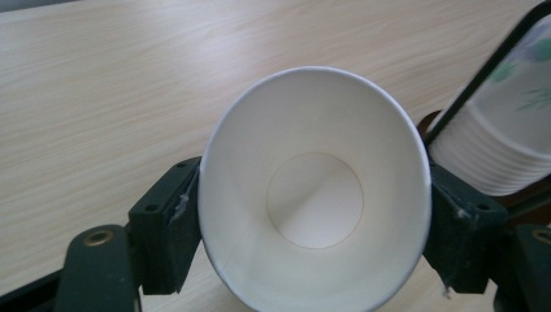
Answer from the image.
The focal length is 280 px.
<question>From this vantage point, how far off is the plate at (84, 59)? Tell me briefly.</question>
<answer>I can't find the plate in this picture.</answer>
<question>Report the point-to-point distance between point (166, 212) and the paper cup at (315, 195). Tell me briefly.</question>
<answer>The direct distance between point (166, 212) and the paper cup at (315, 195) works out to 2.7 in.</answer>
